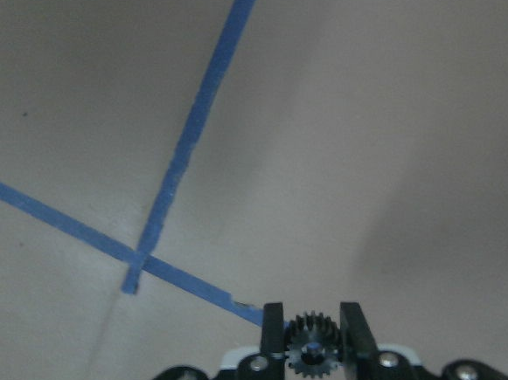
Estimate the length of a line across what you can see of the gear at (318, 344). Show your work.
Physical size ≈ 1.8 cm
Edges: (286, 344), (340, 344)
Size in the image = 340 - 286 = 54 px
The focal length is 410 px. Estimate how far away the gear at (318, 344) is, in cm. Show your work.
Depth = focal length * physical size / size in the image = 410 * 1.8 / 54 = 13.7 cm
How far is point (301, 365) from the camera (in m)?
0.130
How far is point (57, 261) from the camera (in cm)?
23.8
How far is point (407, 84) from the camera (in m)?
0.201
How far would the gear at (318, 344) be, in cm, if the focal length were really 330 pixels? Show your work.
Depth = focal length * physical size / size in the image = 330 * 1.8 / 54 = 11.0 cm
